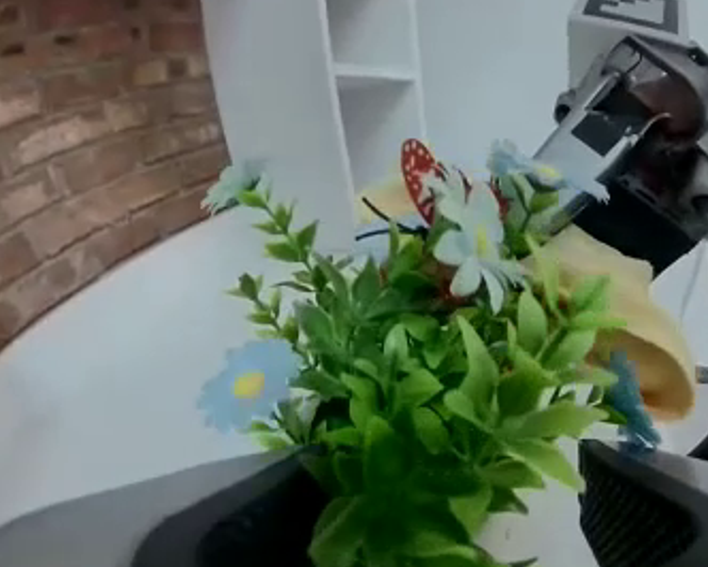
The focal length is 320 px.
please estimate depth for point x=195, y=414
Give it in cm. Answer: 27.7
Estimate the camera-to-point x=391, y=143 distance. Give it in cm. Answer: 65.5
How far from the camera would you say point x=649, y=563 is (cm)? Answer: 4.2
